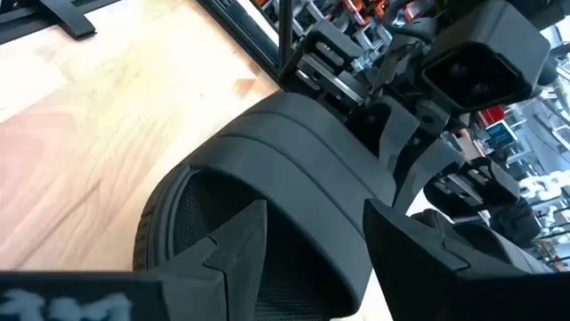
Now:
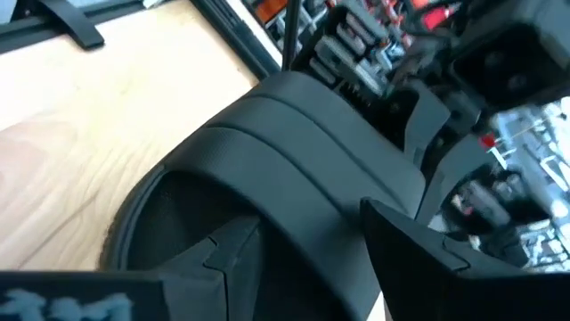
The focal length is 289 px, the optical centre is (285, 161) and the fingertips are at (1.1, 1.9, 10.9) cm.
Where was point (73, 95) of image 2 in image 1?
[68, 85]
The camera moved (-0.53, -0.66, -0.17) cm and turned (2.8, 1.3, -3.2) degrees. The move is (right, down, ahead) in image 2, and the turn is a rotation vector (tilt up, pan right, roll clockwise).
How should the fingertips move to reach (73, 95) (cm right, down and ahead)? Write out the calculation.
Match in image 1: (68, 85)
Lens distortion: small
With the camera's turn undone = (68, 85) rotated by (-2.8, -1.3, 3.2) degrees = (65, 87)
Parallax in x = 65 − 73 = -8 px, too small to triangulate
Depth ≈ 23.6 cm
Right of the camera ≈ -17.6 cm
Down from the camera ≈ -5.5 cm
Offset = (right, down, depth) − fingertips = (-17.6, -5.5, 23.6) − (1.1, 1.9, 10.9) = (-18.7, -7.4, 12.7) cm
Between the fingers? no
